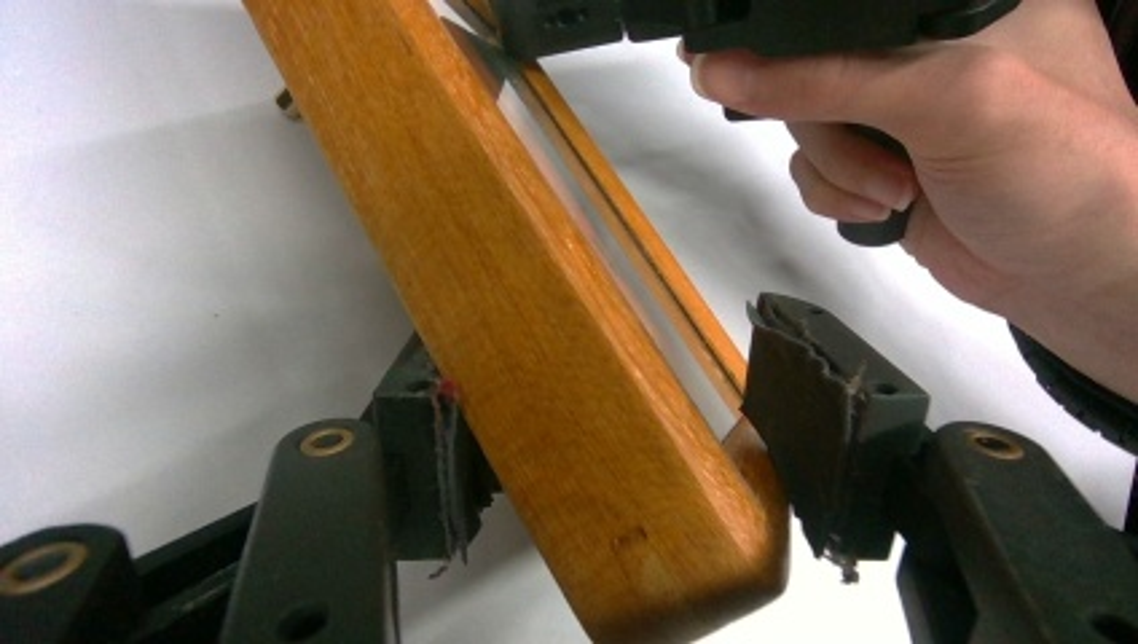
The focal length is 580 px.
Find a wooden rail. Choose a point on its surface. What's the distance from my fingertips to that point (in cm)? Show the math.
Where the fingertips would meet: pixel (618, 361), depth ≈ 11.4 cm
Wooden rail: pixel (538, 309), depth ≈ 7.5 cm
Ahead = object depth - fingertip depth = 7.5 - 11.4 = -3.9 cm
Right of the fingertips ≈ -1.4 cm
Down from the fingertips ≈ -0.9 cm
Distance = √(ahead² + right² + down²) = √((-3.9)² + (-1.4)² + (-0.9)²) = 4.2 cm
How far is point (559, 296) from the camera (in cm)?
7.5
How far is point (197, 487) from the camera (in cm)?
11.3
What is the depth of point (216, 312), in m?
0.130
